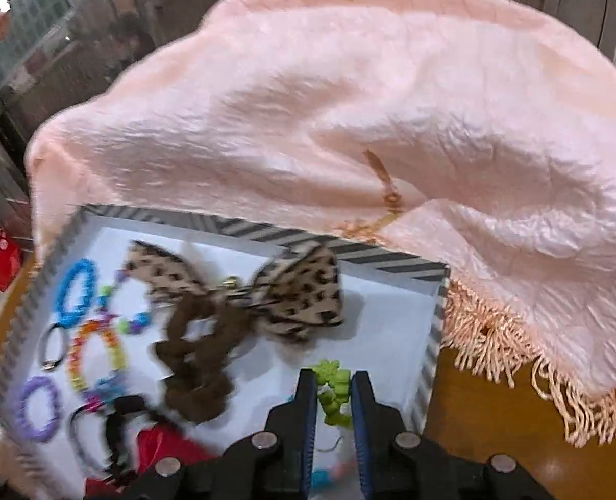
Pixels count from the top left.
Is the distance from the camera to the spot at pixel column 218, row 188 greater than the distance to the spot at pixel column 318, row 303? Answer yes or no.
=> yes
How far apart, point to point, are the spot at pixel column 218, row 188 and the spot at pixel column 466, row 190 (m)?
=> 0.180 meters
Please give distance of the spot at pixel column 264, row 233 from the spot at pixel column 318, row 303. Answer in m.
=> 0.060 meters
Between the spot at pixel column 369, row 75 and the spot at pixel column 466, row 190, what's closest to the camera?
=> the spot at pixel column 466, row 190
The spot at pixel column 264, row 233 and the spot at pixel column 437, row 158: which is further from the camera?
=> the spot at pixel column 264, row 233
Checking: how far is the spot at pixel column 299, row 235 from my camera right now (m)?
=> 0.186 meters
